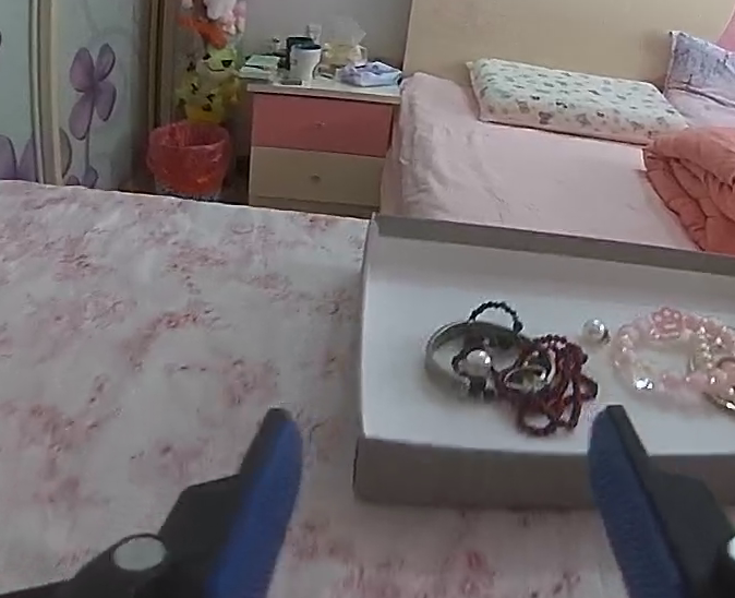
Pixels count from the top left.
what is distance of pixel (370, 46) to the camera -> 220.5 cm
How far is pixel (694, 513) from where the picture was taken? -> 7.9 cm
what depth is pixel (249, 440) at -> 28.3 cm
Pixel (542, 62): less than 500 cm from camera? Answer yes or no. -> Yes
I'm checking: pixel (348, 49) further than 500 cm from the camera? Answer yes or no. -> No
